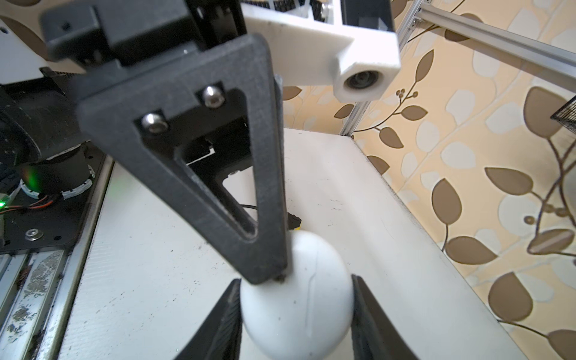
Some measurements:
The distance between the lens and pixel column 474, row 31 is 49 centimetres.
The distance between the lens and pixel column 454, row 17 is 53 centimetres.
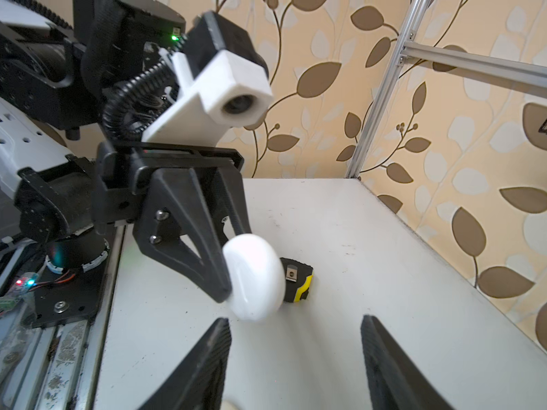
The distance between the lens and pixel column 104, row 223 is 16 centimetres.
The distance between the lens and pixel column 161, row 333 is 33 centimetres.
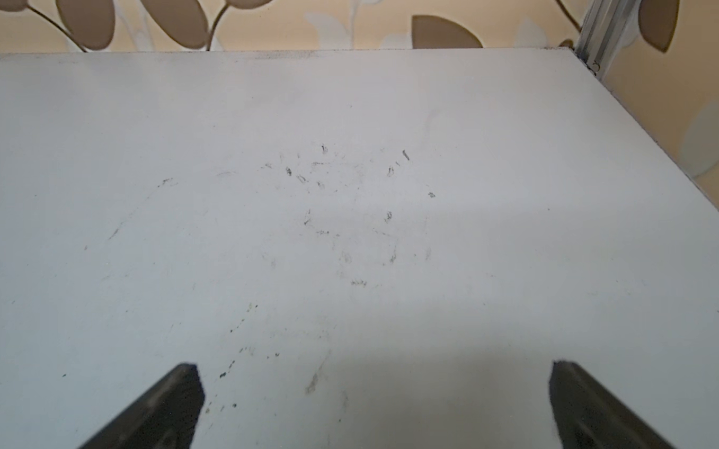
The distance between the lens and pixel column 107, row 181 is 29 centimetres.
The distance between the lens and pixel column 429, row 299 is 22 centimetres.
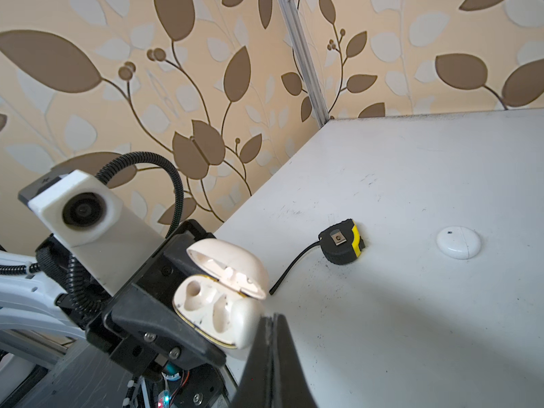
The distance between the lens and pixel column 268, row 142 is 79 centimetres.
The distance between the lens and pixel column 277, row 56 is 74 centimetres.
